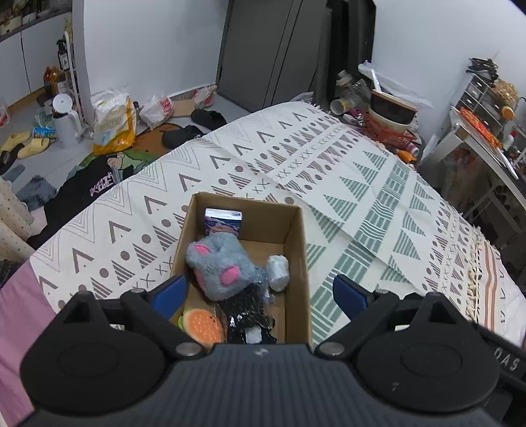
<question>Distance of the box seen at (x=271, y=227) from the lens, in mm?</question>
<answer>About 371 mm</answer>
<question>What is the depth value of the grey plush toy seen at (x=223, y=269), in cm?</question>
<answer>About 27.0 cm</answer>
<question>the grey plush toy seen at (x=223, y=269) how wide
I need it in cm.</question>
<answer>About 6.9 cm</answer>
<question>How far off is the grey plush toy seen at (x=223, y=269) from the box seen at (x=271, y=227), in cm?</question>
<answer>About 12.4 cm</answer>
